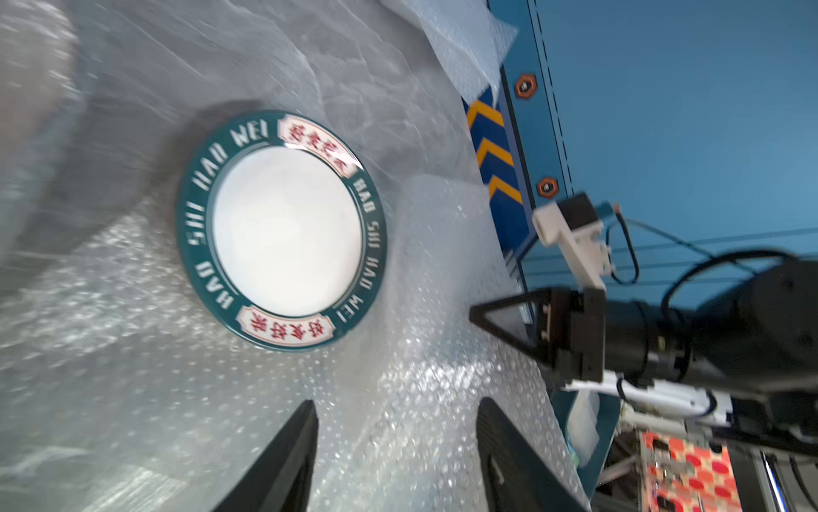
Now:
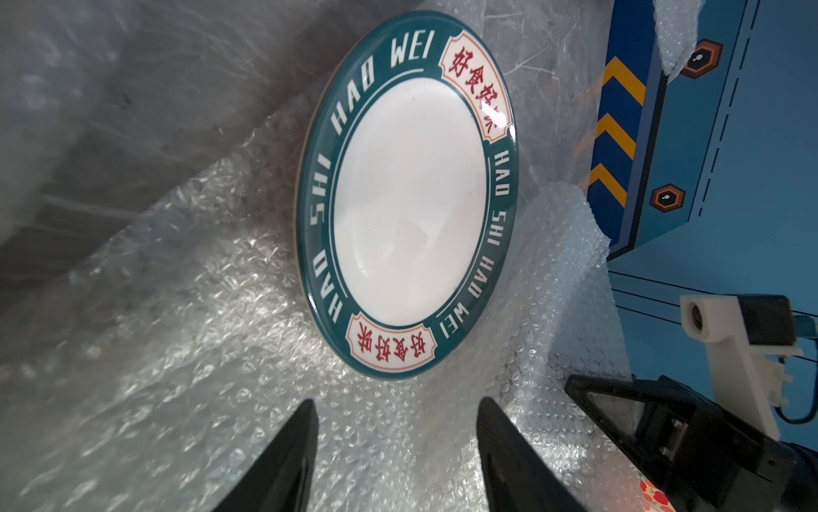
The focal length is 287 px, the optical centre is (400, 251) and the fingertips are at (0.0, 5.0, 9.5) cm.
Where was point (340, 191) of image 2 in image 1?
[216, 223]
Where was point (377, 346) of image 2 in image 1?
[273, 329]
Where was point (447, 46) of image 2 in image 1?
[279, 125]
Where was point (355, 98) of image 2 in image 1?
[213, 167]
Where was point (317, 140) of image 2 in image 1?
[180, 193]
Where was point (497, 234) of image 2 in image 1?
[376, 239]
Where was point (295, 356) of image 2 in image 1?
[200, 337]
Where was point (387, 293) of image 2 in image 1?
[277, 288]
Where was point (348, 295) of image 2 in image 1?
[237, 293]
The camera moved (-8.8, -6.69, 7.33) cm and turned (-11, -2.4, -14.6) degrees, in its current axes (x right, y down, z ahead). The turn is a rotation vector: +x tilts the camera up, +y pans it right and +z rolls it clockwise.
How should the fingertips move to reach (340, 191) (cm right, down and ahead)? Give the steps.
In image 1: (216, 223)
Lens distortion: small
With the camera's turn undone = (216, 223) rotated by (11, 2.4, 14.6) degrees = (243, 121)
Shift in x = 243 - 340 = -97 px
Pixels from centre = 243 - 400 = -157 px
Depth = (focal length * move right - pixels from centre * move ahead) / shift = (287 * (-8.8) - (-157) * 7.33) / (-97) = (-2525.6 - (-1150.81)) / (-97) = -1374.79 / (-97) = 14.2 cm
Right of the camera ~ -2.9 cm
Down from the camera ~ -2.8 cm
Offset = (right, down, depth) - fingertips = (-2.9, -2.8, 14.2) - (0.0, 5.0, 9.5) = (-2.9, -7.8, 4.7) cm
Between the fingers? no
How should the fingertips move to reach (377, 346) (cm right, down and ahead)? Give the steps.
In image 1: (273, 329)
Lens distortion: small
With the camera's turn undone = (273, 329) rotated by (11, 2.4, 14.6) degrees = (282, 241)
Shift in y = 241 - 346 = -105 px
Pixels from centre = 241 - 251 = -10 px
Depth = (focal length * move down - pixels from centre * move ahead) / shift = (287 * (-6.69) - (-10) * 7.33) / (-105) = (-1920.03 - (-73.3)) / (-105) = -1846.73 / (-105) = 17.6 cm
Right of the camera ~ -1.4 cm
Down from the camera ~ 5.4 cm
Offset = (right, down, depth) - fingertips = (-1.4, 5.4, 17.6) - (0.0, 5.0, 9.5) = (-1.4, 0.4, 8.1) cm
Between the fingers? no
